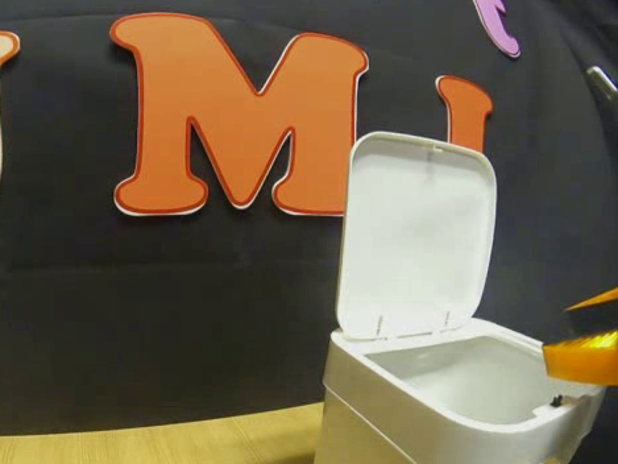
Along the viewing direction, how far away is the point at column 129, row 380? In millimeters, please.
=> The estimated depth of the point at column 129, row 380 from the camera is 523 millimeters.
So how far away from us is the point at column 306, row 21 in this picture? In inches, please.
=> The point at column 306, row 21 sits 22.0 inches from the camera.
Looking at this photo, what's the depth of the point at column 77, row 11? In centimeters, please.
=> Along the camera's viewing axis, the point at column 77, row 11 is 41.0 centimeters out.
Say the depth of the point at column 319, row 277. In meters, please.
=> Measured from the camera, the point at column 319, row 277 is 0.649 meters away.
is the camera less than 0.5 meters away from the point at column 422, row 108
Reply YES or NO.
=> NO.
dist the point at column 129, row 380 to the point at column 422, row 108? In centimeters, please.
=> The Euclidean distance from the point at column 129, row 380 to the point at column 422, row 108 measures 67.6 centimeters.
